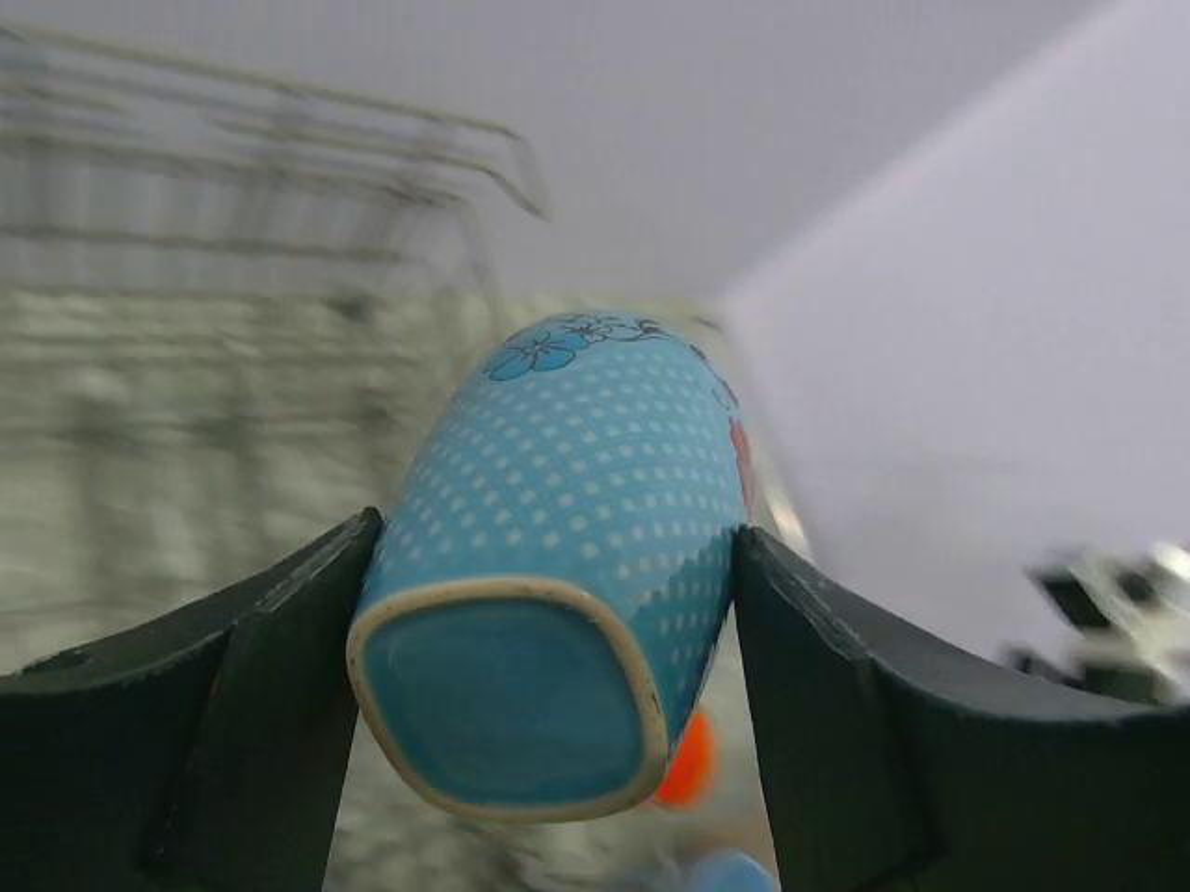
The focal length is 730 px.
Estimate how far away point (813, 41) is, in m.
0.555
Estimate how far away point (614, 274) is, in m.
0.810
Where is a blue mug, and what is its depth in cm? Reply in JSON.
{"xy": [543, 604], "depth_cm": 10.1}
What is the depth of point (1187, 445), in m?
0.630
